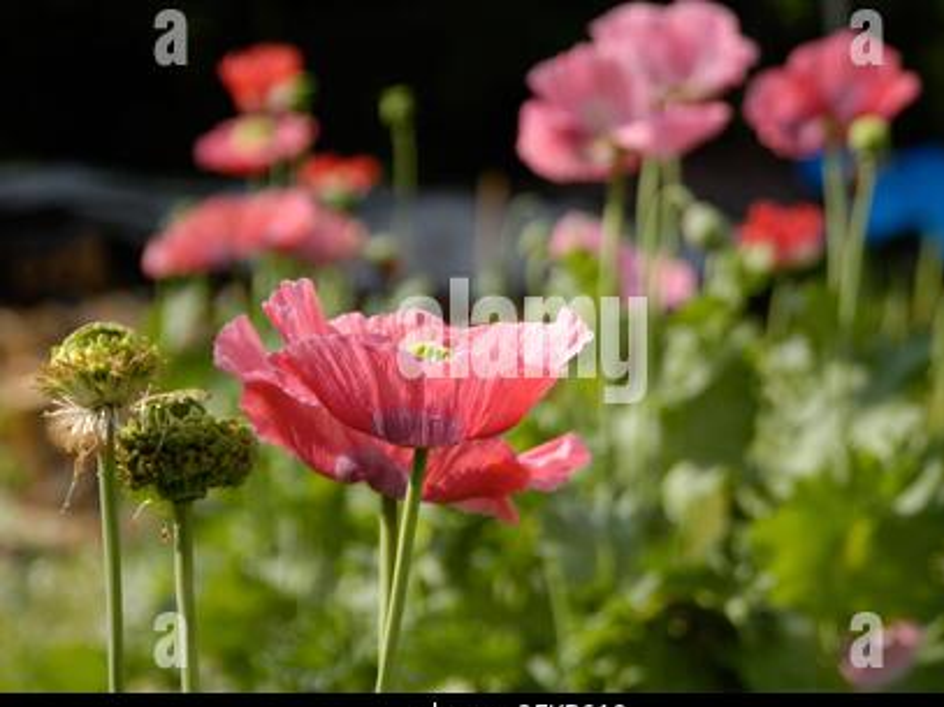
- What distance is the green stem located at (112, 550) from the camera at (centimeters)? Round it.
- 81 centimeters
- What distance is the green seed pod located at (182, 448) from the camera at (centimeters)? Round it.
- 80 centimeters
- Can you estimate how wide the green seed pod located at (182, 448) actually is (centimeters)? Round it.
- 4 centimeters
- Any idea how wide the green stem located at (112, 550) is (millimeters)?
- 4 millimeters
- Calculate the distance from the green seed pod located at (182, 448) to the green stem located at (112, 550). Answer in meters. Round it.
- 0.04 meters
